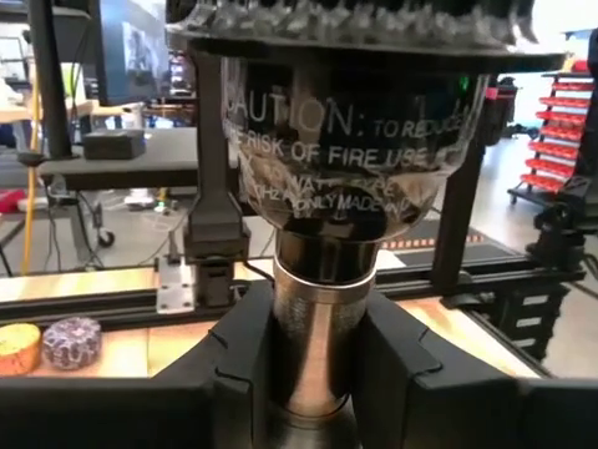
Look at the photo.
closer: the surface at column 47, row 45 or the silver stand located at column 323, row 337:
The silver stand located at column 323, row 337
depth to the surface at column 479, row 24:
5.4 centimetres
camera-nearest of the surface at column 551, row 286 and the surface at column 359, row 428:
The surface at column 359, row 428
